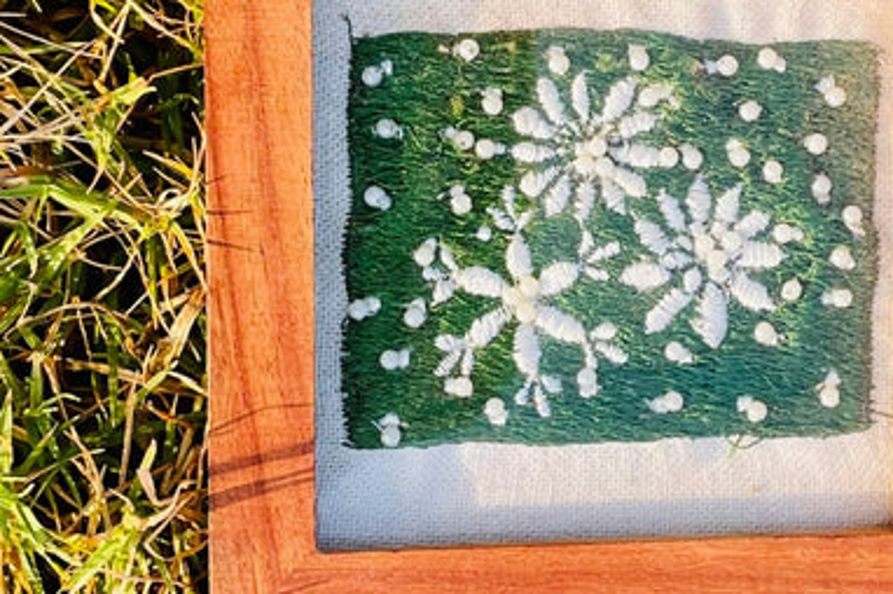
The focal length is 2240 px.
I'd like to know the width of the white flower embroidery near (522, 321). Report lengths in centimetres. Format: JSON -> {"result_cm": 3.7}
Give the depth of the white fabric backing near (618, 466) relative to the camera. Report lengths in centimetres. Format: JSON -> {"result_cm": 39.7}
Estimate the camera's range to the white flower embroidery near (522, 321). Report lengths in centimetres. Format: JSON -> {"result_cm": 39.4}
